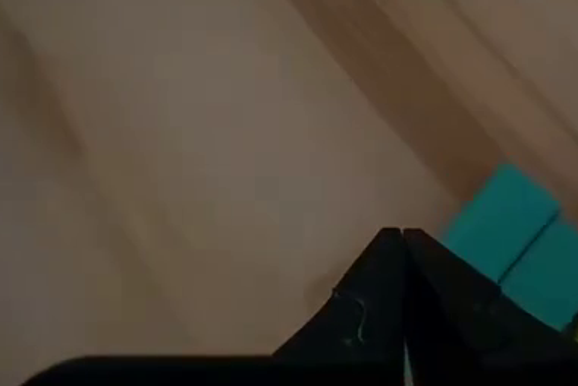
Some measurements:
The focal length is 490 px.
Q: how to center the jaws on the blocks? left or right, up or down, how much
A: Just 4.6cm to the right and 2.8cm down.
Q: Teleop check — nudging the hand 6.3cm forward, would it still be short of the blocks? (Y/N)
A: N
